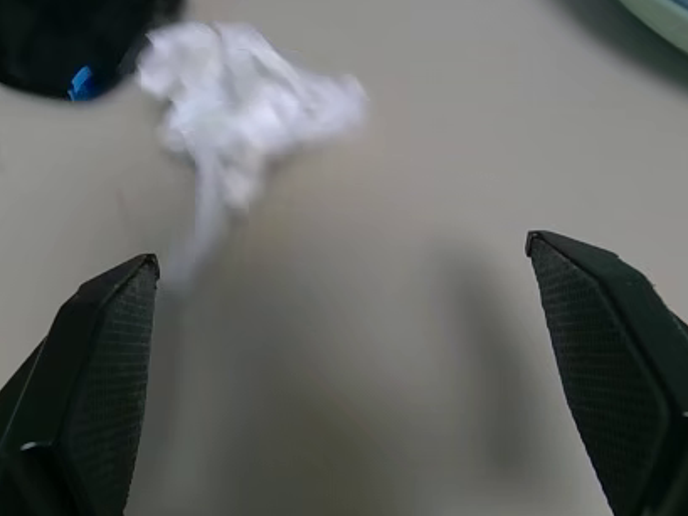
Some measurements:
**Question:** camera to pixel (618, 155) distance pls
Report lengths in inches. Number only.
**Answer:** 7.6

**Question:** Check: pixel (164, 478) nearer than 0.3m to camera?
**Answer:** yep

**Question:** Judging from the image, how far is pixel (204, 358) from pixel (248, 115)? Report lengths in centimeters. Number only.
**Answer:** 7.5

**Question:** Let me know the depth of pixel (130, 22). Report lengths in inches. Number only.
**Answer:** 8.3

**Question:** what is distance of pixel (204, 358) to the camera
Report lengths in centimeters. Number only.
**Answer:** 16.8

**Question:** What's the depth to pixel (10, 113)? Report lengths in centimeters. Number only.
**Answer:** 22.1

